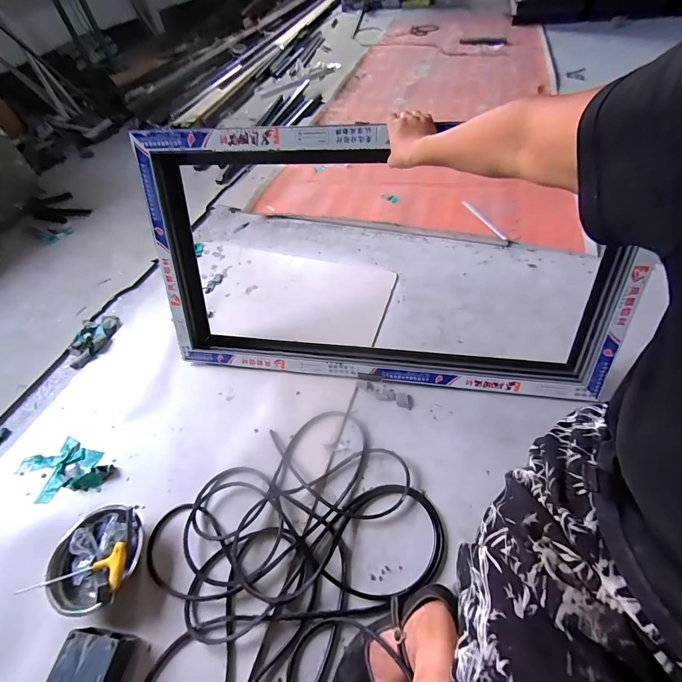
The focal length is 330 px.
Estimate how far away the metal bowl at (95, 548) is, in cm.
66.9
